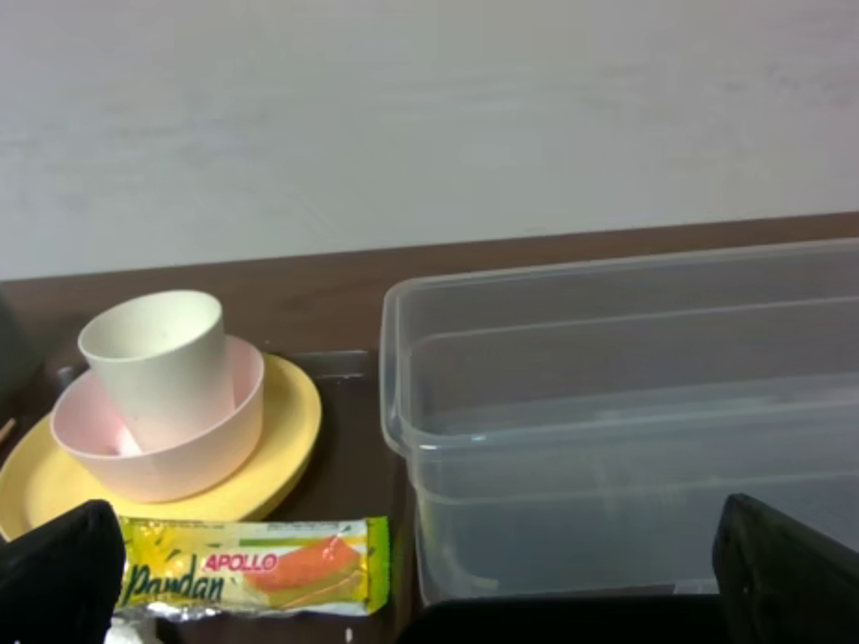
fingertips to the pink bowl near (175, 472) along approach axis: 18.2 cm
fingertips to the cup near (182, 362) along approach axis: 19.5 cm
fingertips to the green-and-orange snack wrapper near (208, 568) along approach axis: 12.8 cm
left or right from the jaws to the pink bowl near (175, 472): left
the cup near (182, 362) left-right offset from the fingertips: left by 11.3 cm
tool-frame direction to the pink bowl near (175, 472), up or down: down
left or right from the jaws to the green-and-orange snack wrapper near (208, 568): left
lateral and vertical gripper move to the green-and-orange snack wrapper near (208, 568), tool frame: left by 9.0 cm / down by 13.8 cm
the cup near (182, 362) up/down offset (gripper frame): down by 6.8 cm
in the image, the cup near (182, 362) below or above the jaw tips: above
